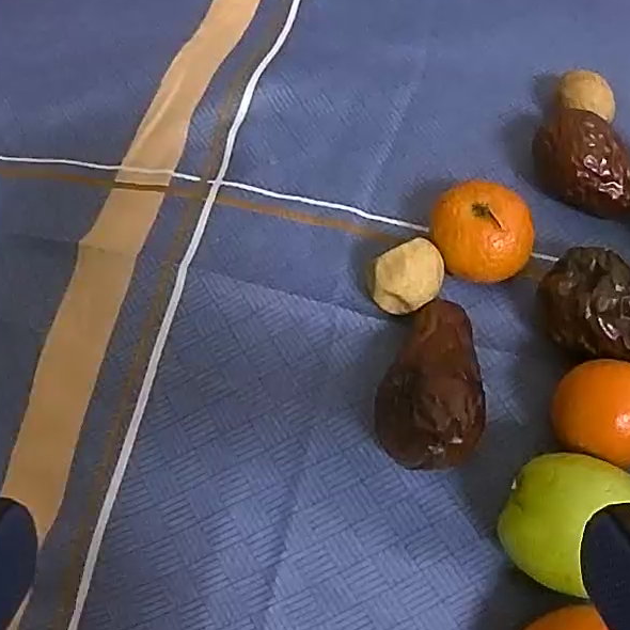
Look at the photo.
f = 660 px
- If the camera panned right, would the green fruit located at [562, 491]'s distance from the centre of the view grow?
[A] yes
[B] no
- B
- If this picture were rotated 90 degrees clockwise, which of the small yellow-brown fruit located at [408, 274] or the green fruit located at [562, 491] would be further left?
[A] the small yellow-brown fruit
[B] the green fruit
- B
- To guide a person at the camera from the green fruit located at [562, 491] to the small yellow-brown fruit located at [408, 274], do I say go left or right?
[A] right
[B] left
- B
- Suppose the image is rotated 180 degrees. Which of the green fruit located at [562, 491] or the small yellow-brown fruit located at [408, 274] would end up nearer the bottom edge?
[A] the green fruit
[B] the small yellow-brown fruit
- B
